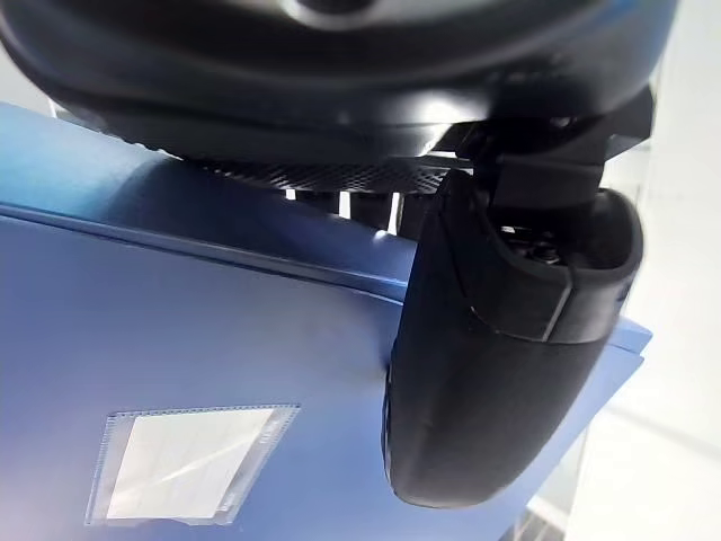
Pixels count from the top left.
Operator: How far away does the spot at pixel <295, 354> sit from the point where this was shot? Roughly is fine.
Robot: 0.10m
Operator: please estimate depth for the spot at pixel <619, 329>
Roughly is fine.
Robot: 0.13m
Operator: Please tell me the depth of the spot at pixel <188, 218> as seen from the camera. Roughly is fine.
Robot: 0.08m
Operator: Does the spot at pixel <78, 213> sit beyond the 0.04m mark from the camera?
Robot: yes
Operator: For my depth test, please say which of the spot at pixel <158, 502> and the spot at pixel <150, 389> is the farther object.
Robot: the spot at pixel <158, 502>
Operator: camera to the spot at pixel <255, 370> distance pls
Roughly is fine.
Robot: 0.10m
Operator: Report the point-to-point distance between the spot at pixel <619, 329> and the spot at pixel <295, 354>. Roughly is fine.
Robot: 0.13m
